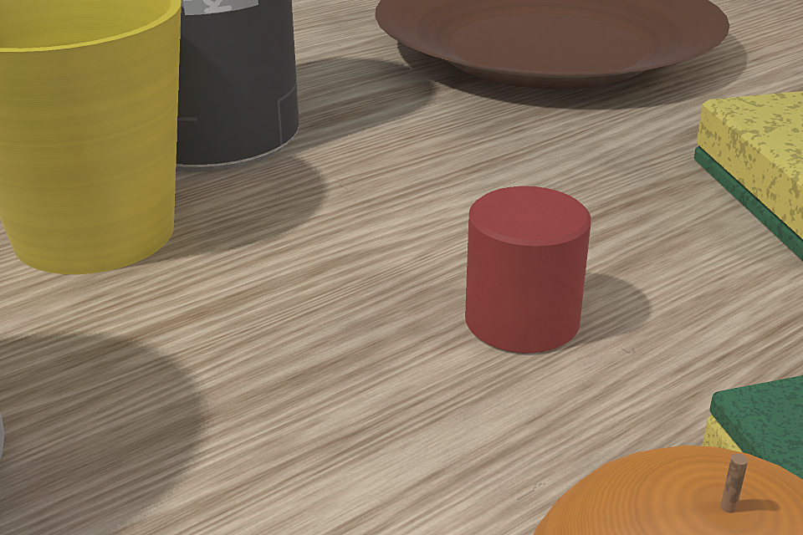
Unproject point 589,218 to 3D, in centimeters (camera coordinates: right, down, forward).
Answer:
(5.4, -1.4, 28.9)

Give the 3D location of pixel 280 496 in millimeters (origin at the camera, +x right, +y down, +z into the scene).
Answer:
(-30, 56, 248)

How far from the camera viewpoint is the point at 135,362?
294 millimetres

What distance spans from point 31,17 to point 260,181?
100mm

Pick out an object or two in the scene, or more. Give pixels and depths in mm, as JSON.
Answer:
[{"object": "plate", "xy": [555, 37], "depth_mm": 526}]

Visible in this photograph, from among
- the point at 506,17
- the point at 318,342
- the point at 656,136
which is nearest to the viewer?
the point at 318,342

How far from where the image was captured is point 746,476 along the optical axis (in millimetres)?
168

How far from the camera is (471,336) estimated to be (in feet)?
1.000

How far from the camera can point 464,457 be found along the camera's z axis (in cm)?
25.9

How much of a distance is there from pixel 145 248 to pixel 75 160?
1.75 inches

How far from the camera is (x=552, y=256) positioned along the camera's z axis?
279 millimetres

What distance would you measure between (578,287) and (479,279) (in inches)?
1.13

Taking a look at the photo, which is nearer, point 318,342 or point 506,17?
point 318,342

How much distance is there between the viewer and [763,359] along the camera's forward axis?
0.965ft

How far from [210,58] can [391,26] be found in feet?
0.476

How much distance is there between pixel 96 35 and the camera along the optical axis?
13.99 inches

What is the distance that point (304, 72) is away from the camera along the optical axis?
0.495 m

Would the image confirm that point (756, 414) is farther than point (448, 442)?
No
